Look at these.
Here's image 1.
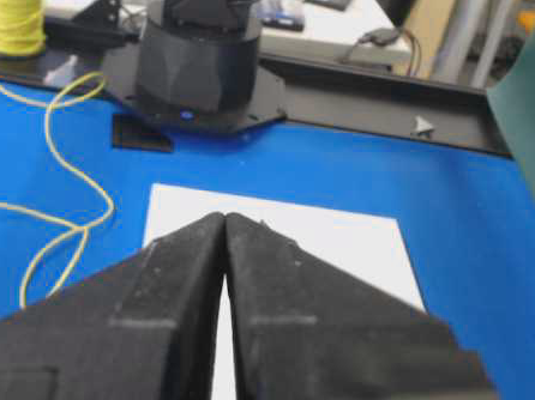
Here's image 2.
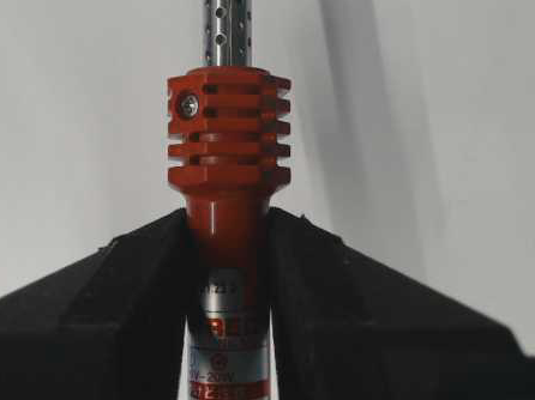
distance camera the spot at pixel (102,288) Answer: ~9.8 centimetres
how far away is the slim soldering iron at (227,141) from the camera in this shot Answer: ~14.4 centimetres
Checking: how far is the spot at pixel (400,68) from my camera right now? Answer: ~19.8 centimetres
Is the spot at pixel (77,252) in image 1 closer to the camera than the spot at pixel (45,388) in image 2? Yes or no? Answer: No
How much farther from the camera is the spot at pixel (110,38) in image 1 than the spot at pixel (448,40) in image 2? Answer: 66.2 centimetres
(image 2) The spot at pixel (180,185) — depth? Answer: ~14.7 centimetres
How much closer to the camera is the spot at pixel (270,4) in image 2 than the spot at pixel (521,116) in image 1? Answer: 51.2 centimetres
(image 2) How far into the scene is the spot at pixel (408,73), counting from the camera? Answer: ~19.8 centimetres
